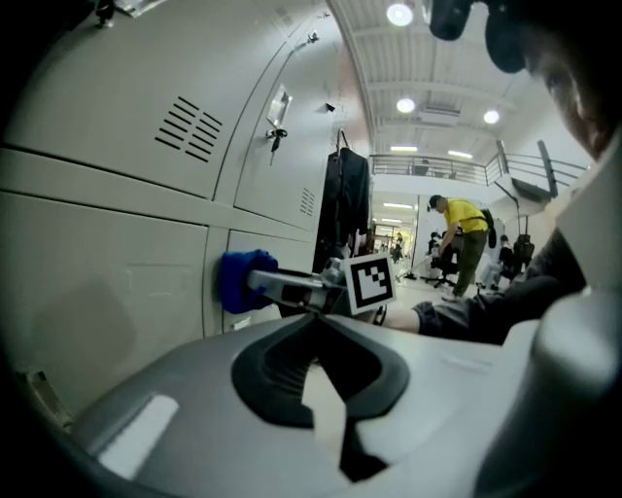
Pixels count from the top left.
The z-distance from the camera to the point at x=427, y=274 is 2.6 meters.
The front-to-back separation from the point at x=327, y=248 back to the point at x=418, y=230 is 2.0 meters.
From the look of it, the point at x=336, y=218 is 1.0 meters from the camera.
Along the camera's viewing axis, the point at x=414, y=186 is 3.1 meters out.
